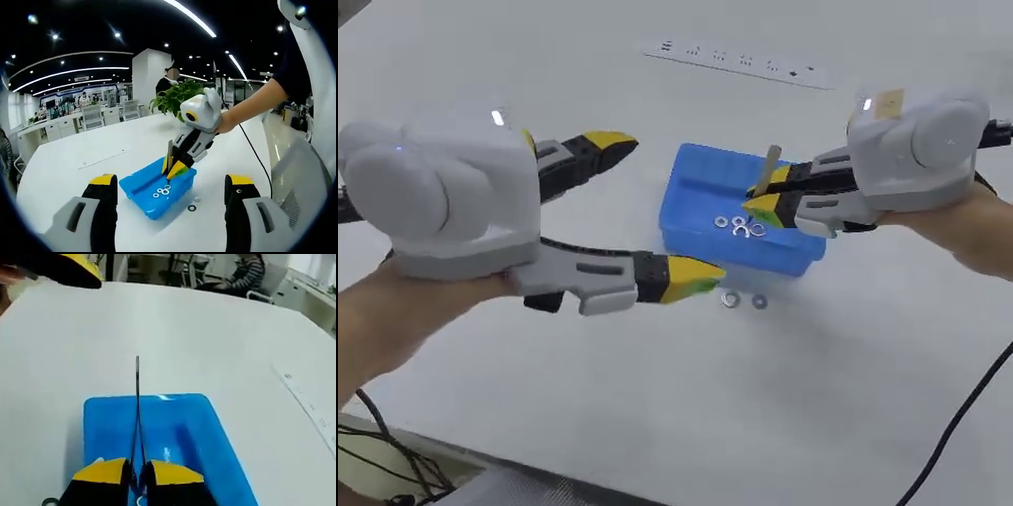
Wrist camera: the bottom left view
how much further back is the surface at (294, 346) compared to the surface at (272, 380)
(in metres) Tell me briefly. Looks like 0.162 meters.
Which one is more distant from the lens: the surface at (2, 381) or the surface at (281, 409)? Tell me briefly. The surface at (281, 409) lies farther out.
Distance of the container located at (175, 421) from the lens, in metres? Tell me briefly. The depth is 0.232 meters.
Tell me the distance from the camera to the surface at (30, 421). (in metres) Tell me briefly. It's roughly 0.203 meters from the lens.
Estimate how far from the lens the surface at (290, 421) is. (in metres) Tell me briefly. I'd say 0.296 meters.
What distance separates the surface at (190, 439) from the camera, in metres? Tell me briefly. I'd say 0.231 meters.
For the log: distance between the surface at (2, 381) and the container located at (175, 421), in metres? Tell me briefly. Around 0.237 meters, point to point.
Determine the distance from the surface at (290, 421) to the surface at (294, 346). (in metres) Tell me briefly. Just about 0.331 meters.
